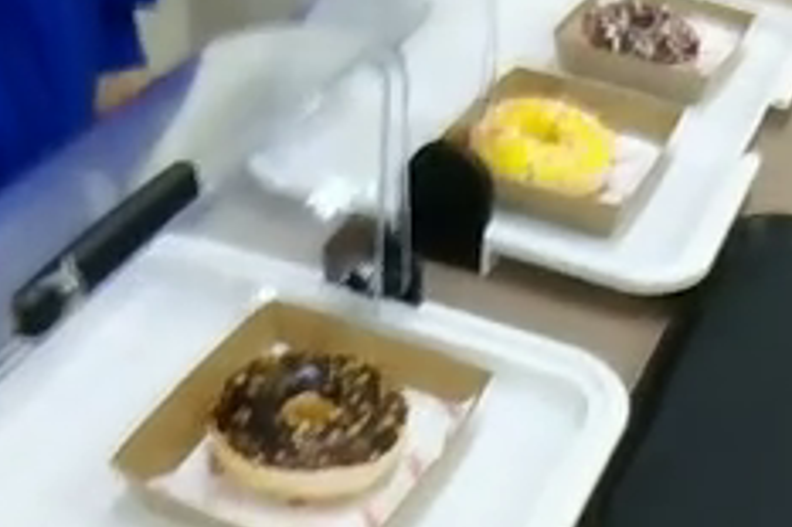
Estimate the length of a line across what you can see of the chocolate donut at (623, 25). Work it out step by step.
Physical size ≈ 9.4 cm
Edges: (584, 15), (700, 44)
Apparent size = √((700 − 584)² + (44 − 15)²) = 120 px
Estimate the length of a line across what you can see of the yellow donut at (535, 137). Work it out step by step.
Physical size ≈ 8.9 cm
Edges: (479, 125), (613, 160)
Apparent size = √((613 − 479)² + (160 − 125)²) = 138 px
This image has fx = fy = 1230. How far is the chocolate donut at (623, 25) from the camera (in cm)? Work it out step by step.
Distance = focal length × physical size / apparent size = 1230 × 9.4 / 120 = 96.3 cm
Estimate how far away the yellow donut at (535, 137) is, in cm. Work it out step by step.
Distance = focal length × physical size / apparent size = 1230 × 8.9 / 138 = 79.3 cm
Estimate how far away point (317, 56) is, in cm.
52.2
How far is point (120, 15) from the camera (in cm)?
89.2
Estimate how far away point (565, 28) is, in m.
0.912
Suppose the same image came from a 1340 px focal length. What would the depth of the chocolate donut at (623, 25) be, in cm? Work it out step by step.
Distance = focal length × physical size / apparent size = 1340 × 9.4 / 120 = 105.0 cm
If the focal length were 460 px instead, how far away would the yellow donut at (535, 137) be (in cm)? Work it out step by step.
Distance = focal length × physical size / apparent size = 460 × 8.9 / 138 = 29.7 cm
